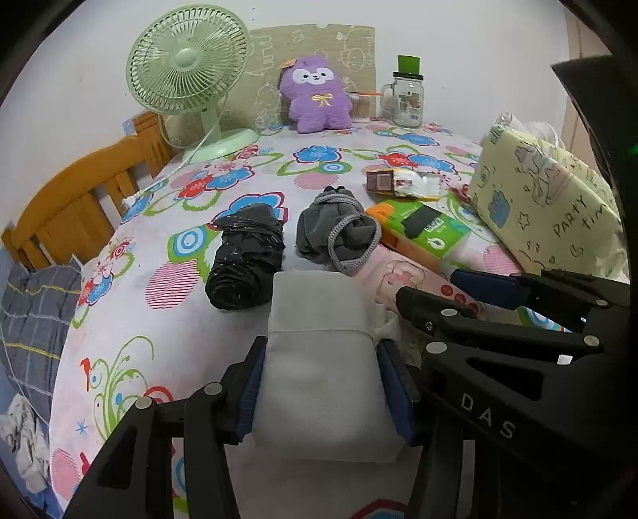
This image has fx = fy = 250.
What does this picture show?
It shows black gripper jaws around a rolled white cloth on a flower-patterned table cluttered with small items, with a fan and a purple plush toy behind.
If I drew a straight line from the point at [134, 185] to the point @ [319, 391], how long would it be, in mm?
724
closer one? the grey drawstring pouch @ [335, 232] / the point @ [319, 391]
point @ [319, 391]
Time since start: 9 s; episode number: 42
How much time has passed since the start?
9 seconds
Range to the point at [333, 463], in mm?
92
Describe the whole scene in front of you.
A table with a colourful floral cloth holds a rolled white cloth, a black plastic bundle, a grey bundle tied with cord, and several packages. A pale green fan, a purple plush toy and a glass jar with a green lid stand towards the back, with a patterned fabric bag on the right. Black gripper parts reach in from the bottom, and a wooden chair is on the left.
